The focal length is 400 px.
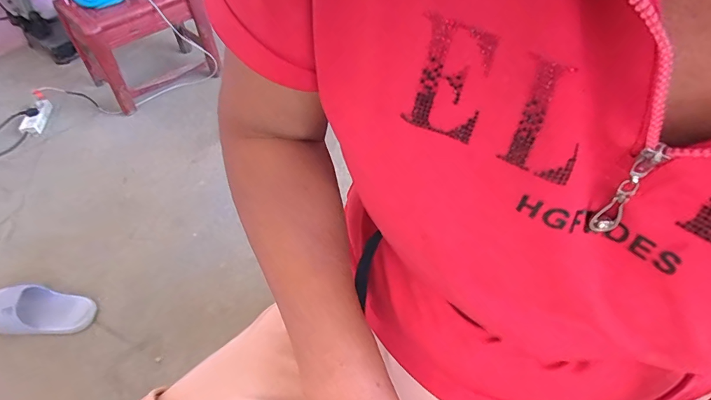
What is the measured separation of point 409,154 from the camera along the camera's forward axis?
0.655ft

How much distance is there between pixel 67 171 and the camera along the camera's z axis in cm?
109.1

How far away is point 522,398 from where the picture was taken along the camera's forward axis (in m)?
0.30

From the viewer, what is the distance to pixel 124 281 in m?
0.91

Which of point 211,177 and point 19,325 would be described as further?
point 211,177

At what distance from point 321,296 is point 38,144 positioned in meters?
1.27

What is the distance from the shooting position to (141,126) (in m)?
1.23

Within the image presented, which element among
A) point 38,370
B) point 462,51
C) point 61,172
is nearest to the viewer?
point 462,51

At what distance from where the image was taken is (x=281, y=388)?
0.38m

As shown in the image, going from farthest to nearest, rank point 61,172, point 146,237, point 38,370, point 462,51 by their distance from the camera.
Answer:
1. point 61,172
2. point 146,237
3. point 38,370
4. point 462,51

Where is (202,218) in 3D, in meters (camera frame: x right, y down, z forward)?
(-0.400, 0.048, 1.031)

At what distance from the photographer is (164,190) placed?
107.9 centimetres

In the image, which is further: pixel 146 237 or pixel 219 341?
pixel 146 237

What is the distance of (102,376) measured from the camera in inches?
30.31

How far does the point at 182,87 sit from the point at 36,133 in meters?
0.44

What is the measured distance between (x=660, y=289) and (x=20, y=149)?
4.816ft

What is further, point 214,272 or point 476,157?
point 214,272

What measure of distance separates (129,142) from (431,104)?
4.050 feet

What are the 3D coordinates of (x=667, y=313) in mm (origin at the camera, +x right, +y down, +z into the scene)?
(139, 51, 181)

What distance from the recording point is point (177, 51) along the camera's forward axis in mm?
1469

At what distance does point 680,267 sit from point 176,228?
102.9cm

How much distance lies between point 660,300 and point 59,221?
1.20 meters

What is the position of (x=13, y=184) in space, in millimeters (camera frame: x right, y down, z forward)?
(-919, -41, 1048)
